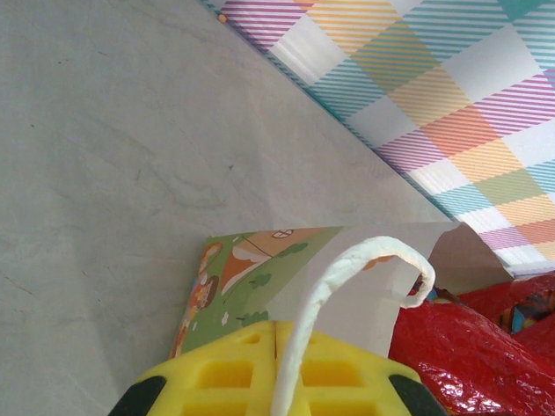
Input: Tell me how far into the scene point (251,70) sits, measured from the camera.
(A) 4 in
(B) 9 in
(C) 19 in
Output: (C) 19 in
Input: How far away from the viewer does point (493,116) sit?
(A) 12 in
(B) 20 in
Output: (B) 20 in
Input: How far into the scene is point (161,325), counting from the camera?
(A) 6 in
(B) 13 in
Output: (B) 13 in
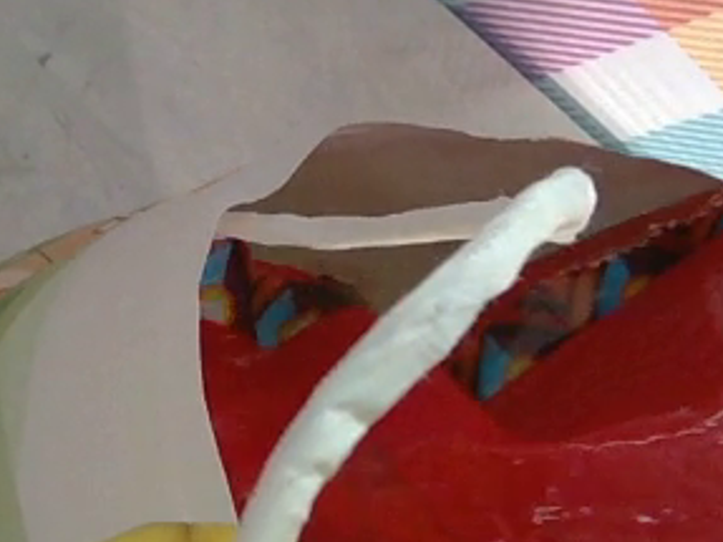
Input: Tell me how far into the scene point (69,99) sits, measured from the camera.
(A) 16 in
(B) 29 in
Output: (A) 16 in
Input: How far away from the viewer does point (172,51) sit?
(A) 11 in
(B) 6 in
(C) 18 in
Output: (C) 18 in
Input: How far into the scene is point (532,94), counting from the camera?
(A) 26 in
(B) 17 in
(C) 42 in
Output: (A) 26 in
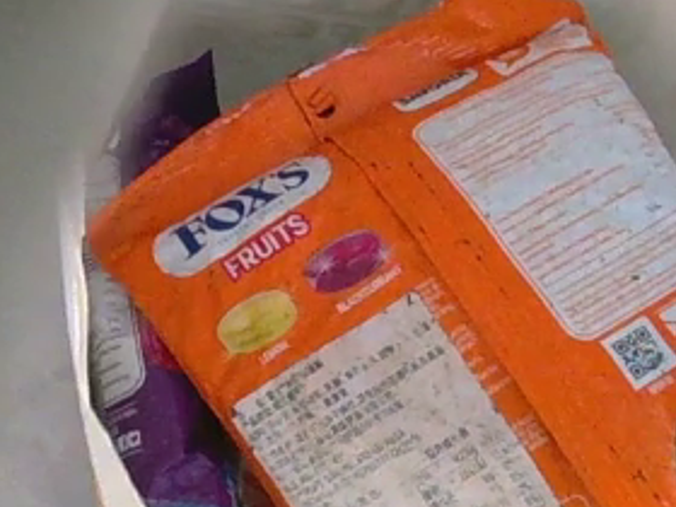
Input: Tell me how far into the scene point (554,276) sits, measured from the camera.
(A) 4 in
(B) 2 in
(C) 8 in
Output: (C) 8 in
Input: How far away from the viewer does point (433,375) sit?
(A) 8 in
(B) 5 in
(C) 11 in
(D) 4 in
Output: (A) 8 in
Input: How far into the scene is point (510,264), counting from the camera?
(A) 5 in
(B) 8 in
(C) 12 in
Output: (B) 8 in
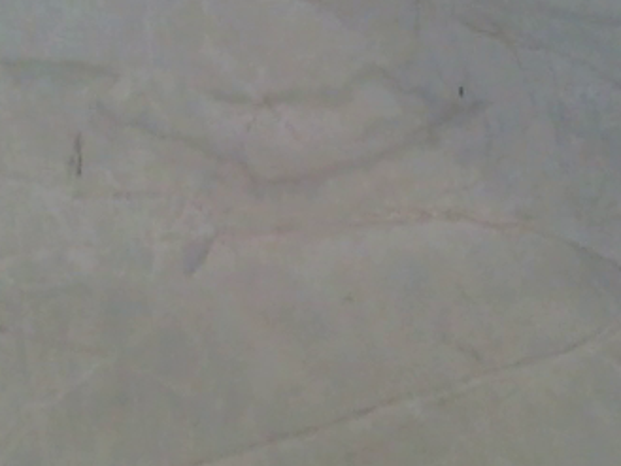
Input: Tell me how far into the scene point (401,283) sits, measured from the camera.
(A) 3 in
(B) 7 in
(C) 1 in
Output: (B) 7 in
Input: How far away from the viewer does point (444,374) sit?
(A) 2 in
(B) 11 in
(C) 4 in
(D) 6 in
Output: (D) 6 in
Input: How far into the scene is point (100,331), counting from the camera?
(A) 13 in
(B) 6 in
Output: (B) 6 in
